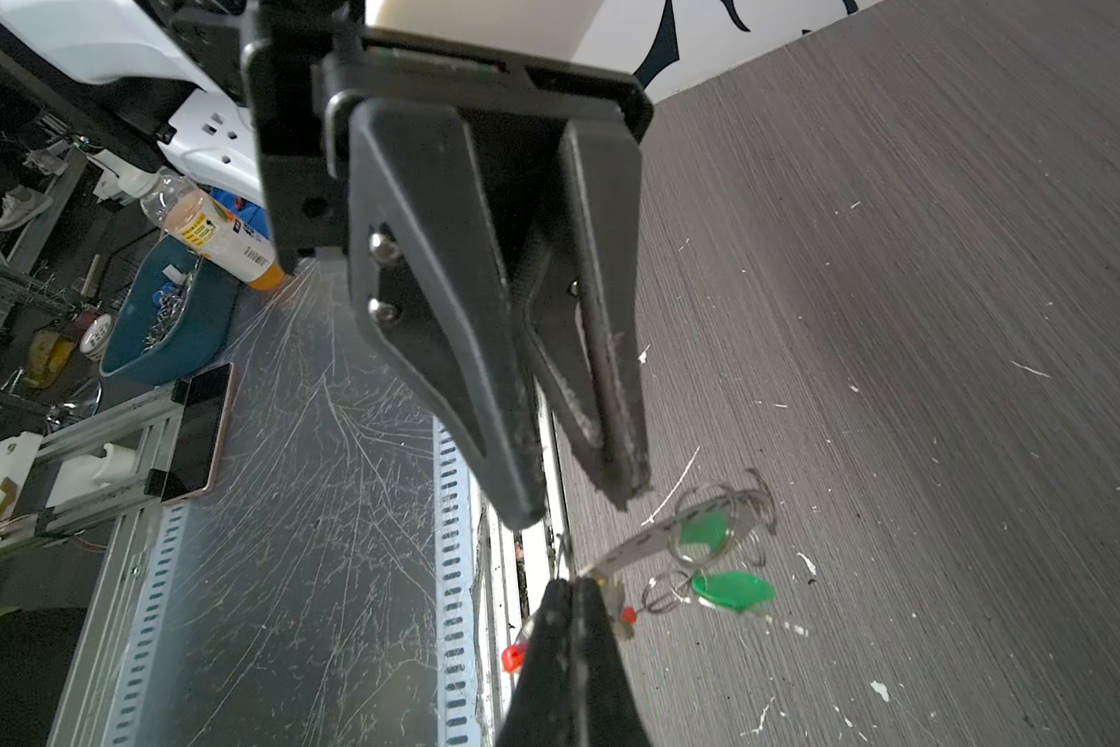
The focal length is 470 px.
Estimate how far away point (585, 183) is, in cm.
11.3
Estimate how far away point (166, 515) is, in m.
0.57
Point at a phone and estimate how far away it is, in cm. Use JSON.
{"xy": [205, 395], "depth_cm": 62.7}
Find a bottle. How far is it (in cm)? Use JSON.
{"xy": [182, 208], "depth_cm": 58.4}
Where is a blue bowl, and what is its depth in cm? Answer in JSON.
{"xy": [191, 342], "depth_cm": 62.7}
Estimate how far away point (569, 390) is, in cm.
12.5
